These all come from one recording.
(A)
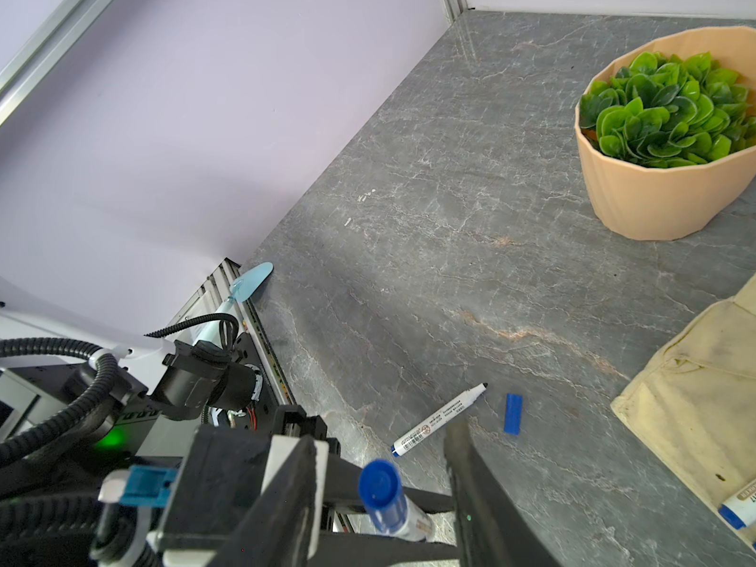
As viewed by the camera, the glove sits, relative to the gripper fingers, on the right.
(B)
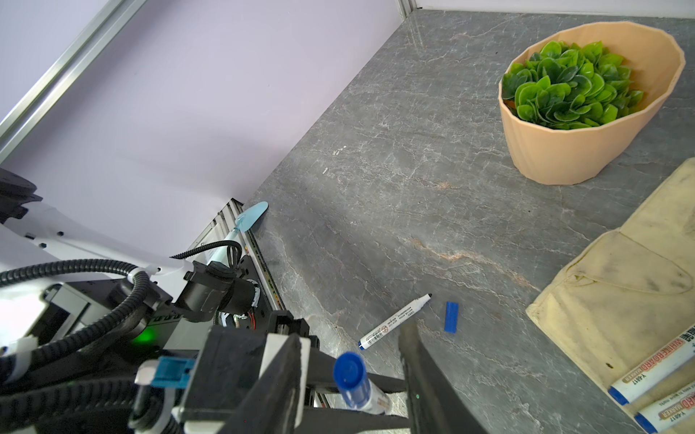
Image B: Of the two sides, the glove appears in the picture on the right.
